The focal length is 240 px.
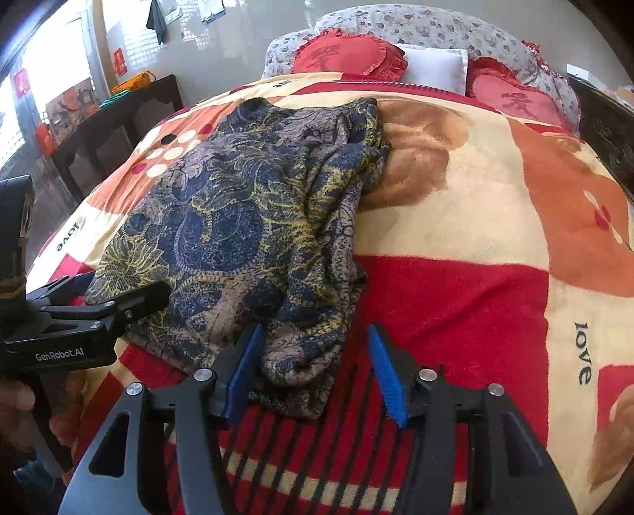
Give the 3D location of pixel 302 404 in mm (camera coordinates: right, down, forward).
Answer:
(-7, 61, 95)

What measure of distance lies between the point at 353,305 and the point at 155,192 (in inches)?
8.13

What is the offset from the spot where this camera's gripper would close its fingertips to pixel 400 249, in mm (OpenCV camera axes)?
(48, -46, 12)

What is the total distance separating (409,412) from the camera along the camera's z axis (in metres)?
0.060

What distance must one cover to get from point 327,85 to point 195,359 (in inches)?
16.45

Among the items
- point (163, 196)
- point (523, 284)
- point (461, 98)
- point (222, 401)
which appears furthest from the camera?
point (461, 98)

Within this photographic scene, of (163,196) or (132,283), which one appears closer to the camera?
(132,283)

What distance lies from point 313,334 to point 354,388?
33 mm

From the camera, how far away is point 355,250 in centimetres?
14.4

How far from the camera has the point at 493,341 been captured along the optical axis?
0.097 meters

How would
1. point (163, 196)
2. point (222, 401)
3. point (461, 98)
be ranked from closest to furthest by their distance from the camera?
point (222, 401)
point (163, 196)
point (461, 98)

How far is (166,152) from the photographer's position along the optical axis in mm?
304

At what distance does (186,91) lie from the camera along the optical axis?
4.126ft

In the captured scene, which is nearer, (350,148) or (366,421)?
(366,421)

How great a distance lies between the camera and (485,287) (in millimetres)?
116

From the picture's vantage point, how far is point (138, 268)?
147 mm

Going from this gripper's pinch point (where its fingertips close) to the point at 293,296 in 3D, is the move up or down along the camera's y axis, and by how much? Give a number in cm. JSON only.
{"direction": "up", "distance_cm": 2.2}

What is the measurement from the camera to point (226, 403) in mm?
63

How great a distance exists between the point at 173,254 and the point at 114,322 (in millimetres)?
66

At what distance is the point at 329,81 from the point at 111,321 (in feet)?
1.652

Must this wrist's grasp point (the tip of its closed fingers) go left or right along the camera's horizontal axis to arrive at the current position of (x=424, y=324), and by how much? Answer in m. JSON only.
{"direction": "right", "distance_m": 0.052}

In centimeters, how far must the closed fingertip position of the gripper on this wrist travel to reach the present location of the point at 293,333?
2.6

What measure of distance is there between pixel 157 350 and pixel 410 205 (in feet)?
0.634

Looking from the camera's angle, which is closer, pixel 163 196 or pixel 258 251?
pixel 258 251

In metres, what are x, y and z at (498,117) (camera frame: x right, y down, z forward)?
(0.233, -0.191, 0.205)

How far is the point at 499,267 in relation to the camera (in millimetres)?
121

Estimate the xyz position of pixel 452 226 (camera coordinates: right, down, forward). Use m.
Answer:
(0.090, -0.027, 0.145)
